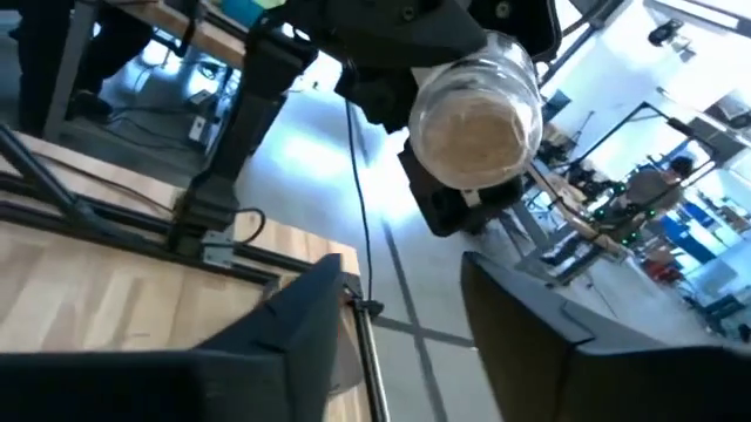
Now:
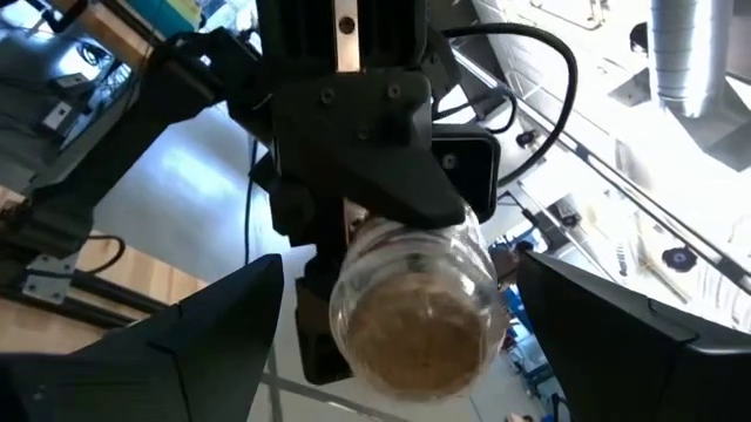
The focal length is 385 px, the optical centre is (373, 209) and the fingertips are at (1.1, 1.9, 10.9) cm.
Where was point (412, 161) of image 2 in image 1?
[445, 15]
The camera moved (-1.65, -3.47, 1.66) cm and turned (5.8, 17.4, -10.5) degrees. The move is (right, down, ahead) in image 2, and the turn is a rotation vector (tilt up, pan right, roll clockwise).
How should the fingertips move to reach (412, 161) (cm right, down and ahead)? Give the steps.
Same point in image 1: (445, 15)
Lens distortion: small
With the camera's turn undone = (445, 15) rotated by (-5.8, -17.4, 10.5) degrees = (356, 70)
Disparity in y = 70 - 161 = -91 px
Pixels from centre = 70 - 209 = -139 px
Depth = (focal length * move down - pixels from centre * move ahead) / disparity = (385 * (-3.47) - (-139) * 1.66) / (-91) = (-1335.95 - (-230.74)) / (-91) = -1105.21 / (-91) = 12.1 cm
Right of the camera = (x - centre x) * depth / focal length = (412 - 373) * 12.1 / 385 = 1.2 cm
Down from the camera = (y - centre y) * depth / focal length = (161 - 209) * 12.1 / 385 = -1.5 cm
From the fingertips = (right, down, depth) - fingertips = (1.2, -1.5, 12.1) - (1.1, 1.9, 10.9) = (0.1, -3.4, 1.2) cm
Between the fingers? no
